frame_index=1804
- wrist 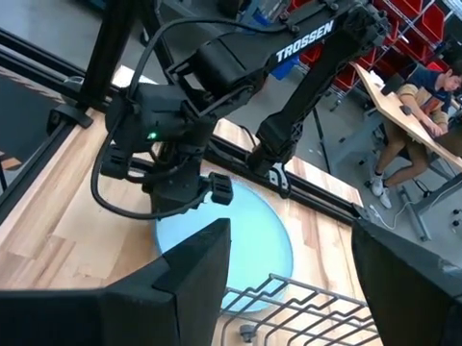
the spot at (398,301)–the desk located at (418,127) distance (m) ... 2.56
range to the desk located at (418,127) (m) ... 2.21
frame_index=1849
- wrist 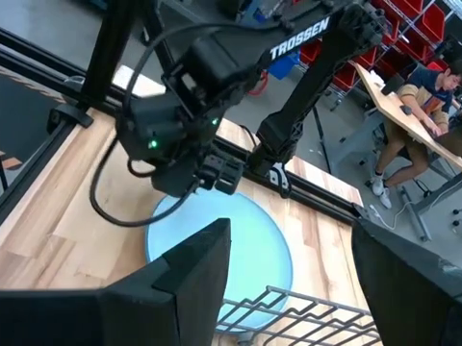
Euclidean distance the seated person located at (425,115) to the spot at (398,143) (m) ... 0.30
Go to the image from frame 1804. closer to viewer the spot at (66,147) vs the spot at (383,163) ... spot at (66,147)
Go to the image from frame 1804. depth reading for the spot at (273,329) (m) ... 0.47
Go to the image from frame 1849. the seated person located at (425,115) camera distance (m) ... 2.36
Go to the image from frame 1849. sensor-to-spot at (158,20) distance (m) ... 0.51
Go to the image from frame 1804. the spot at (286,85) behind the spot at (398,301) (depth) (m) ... 3.30
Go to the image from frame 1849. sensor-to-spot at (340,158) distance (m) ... 2.72
